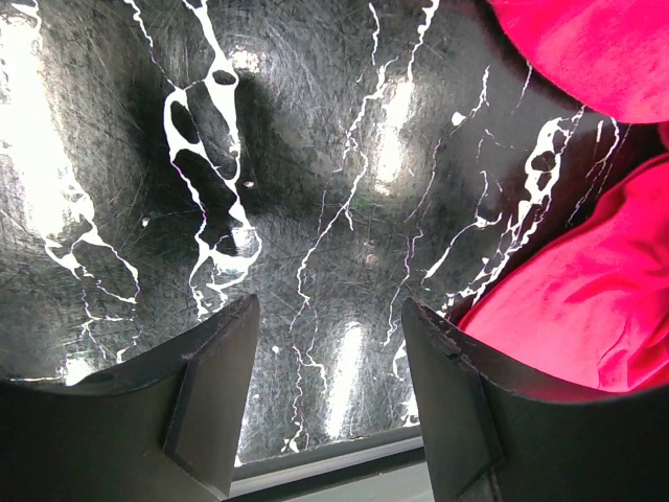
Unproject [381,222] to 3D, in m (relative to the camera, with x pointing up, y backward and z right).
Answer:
(0.015, -0.183, 0.020)

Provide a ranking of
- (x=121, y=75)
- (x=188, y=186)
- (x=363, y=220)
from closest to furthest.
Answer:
(x=121, y=75), (x=188, y=186), (x=363, y=220)

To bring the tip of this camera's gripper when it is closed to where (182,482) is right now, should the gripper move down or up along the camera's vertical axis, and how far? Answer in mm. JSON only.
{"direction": "down", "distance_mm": 25}

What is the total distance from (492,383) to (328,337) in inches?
5.38

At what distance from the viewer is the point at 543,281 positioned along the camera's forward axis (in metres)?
0.245

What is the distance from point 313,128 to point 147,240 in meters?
0.073

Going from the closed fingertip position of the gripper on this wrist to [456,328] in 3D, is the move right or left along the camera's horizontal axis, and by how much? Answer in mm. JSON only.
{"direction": "right", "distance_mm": 34}

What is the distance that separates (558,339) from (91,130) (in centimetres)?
28.9

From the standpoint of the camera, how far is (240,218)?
0.158m

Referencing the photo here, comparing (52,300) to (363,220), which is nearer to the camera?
(52,300)

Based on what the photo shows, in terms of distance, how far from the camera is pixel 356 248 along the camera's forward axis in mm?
185

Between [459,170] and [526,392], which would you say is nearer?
[526,392]

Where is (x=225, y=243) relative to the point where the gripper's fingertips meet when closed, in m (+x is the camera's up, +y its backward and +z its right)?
(0.024, -0.011, -0.042)

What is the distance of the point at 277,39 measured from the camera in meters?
0.133

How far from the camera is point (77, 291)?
0.148 meters

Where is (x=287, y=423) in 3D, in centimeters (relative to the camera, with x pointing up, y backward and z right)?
(-9.3, -22.5, -2.7)

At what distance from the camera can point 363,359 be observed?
22.2 cm

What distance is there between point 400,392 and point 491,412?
0.625 ft

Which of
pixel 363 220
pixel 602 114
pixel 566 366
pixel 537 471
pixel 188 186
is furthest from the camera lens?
pixel 566 366

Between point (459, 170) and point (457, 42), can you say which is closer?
point (457, 42)

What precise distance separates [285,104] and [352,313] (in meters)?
0.105

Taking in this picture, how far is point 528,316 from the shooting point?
25.5 cm

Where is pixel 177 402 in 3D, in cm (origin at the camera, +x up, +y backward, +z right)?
(-2.7, -7.4, -2.9)

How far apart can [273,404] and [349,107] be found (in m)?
0.152

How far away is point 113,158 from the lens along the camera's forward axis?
0.431 feet

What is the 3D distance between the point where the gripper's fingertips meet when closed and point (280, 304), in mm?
42

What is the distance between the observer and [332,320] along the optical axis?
0.658 feet
